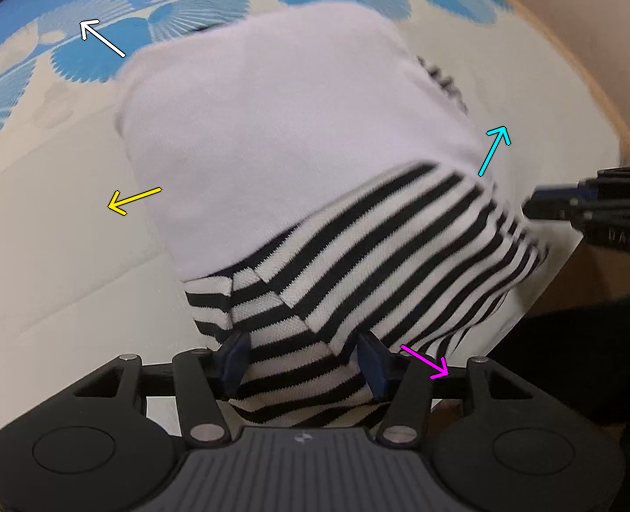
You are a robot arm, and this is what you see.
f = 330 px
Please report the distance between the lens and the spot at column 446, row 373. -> 3.5 in.
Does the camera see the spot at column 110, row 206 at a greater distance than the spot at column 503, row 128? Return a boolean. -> False
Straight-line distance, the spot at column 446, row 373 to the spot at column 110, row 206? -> 9.4 in
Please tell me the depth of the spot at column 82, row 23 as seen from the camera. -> About 11.0 in from the camera.
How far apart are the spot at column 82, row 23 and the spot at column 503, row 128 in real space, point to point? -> Roughly 22.8 in.
